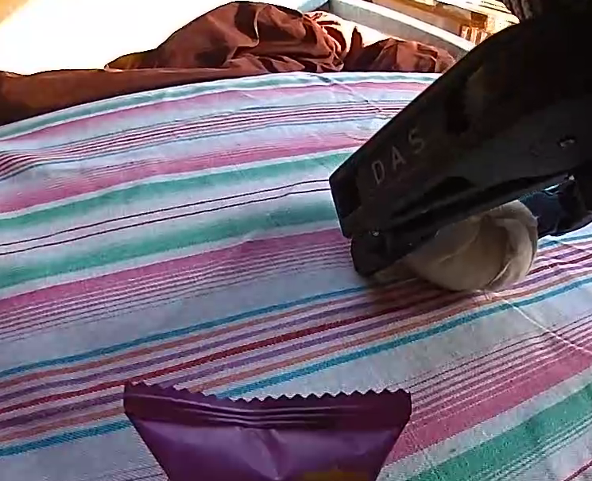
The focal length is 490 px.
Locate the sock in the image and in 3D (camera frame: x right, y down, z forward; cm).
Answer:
(485, 257), at (7.3, 0.4, 18.0)

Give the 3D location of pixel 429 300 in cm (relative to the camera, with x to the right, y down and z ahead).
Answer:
(5.3, 2.2, 18.9)

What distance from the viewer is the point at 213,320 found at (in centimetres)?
16.8

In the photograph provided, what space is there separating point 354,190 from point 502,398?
0.284ft

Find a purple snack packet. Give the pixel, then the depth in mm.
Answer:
(266, 452), 77 mm

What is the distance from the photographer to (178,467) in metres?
0.076

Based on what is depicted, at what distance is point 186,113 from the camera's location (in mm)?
322

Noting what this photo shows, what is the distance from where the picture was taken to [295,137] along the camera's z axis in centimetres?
30.0

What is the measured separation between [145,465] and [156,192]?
148 mm

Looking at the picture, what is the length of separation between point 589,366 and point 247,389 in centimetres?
13.6

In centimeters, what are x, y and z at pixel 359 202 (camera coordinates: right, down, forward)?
(1.7, -1.1, 13.4)

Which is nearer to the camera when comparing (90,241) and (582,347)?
(582,347)

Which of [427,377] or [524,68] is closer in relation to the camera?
[524,68]

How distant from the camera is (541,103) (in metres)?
0.081

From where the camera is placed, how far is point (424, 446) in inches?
5.23

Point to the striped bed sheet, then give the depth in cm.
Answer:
(28, 285), 17.5 cm

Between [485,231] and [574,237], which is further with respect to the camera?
[574,237]

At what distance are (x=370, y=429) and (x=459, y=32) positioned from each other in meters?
0.971

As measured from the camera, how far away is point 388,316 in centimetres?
17.9

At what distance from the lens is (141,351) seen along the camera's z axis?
0.154 m
